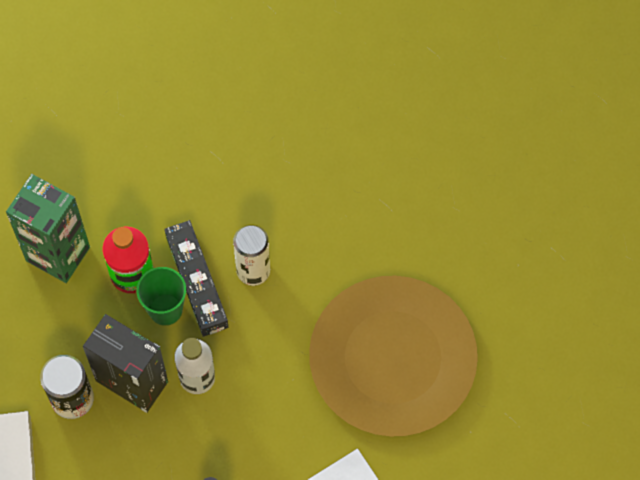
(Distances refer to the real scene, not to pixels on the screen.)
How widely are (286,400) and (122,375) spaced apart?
279 mm

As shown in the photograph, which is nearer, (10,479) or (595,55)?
(10,479)

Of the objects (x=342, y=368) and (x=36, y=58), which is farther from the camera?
(x=36, y=58)

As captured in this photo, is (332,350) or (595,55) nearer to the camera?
(332,350)

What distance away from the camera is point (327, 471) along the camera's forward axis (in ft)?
9.162

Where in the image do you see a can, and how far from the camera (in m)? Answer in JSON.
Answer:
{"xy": [67, 386], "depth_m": 2.717}

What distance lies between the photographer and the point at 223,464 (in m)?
2.801

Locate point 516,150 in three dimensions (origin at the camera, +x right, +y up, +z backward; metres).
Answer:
(0.318, 0.145, -2.991)

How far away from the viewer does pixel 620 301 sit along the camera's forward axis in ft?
9.509

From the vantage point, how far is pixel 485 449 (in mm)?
2811

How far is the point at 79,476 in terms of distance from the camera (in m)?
2.793

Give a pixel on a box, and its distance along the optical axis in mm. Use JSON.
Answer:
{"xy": [196, 278], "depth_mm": 2868}

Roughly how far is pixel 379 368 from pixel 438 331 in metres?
0.110

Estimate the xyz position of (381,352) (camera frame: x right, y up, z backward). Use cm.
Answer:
(9.5, -17.4, -286.2)

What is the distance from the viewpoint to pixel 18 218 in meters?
2.719

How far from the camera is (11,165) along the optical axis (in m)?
2.977

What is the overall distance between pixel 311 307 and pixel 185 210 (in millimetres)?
259

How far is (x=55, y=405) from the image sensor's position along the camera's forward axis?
9.085 feet

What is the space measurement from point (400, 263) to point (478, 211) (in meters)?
0.154
